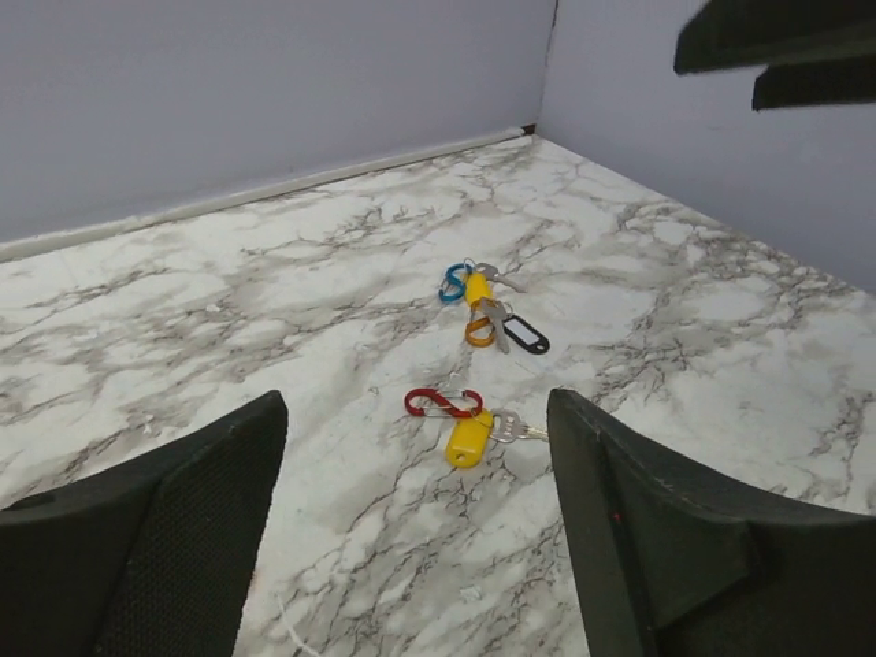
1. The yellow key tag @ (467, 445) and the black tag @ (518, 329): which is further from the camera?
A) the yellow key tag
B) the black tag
B
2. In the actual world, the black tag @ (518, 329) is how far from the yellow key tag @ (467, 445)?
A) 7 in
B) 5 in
B
